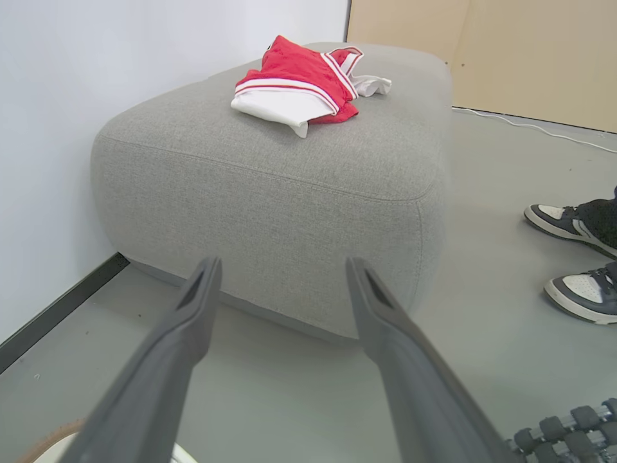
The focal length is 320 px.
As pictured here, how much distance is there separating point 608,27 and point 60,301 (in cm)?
247.1

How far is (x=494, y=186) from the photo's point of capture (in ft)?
3.799

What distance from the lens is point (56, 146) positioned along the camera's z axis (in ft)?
1.526

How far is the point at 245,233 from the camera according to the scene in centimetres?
40.9

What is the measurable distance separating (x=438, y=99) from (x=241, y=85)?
411 mm

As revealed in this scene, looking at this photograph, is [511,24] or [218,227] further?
[511,24]

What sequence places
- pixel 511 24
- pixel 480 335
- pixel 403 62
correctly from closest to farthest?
pixel 480 335, pixel 403 62, pixel 511 24

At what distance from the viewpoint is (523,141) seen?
156.0 centimetres

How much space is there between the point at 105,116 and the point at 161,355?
60.9cm

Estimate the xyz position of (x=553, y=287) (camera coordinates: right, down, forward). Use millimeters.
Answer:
(532, 122, 703)

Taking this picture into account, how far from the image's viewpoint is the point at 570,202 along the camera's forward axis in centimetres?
109.8

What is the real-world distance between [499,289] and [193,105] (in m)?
0.741

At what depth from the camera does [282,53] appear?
43.1 centimetres

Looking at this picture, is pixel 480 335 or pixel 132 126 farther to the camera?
pixel 480 335

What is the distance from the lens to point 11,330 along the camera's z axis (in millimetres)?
483

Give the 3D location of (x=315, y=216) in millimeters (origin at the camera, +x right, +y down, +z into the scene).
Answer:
(8, -17, 371)

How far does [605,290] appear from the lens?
2.194 feet

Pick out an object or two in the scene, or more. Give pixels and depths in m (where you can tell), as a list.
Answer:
- seat [277, 186]: 0.377 m
- white cable [547, 132]
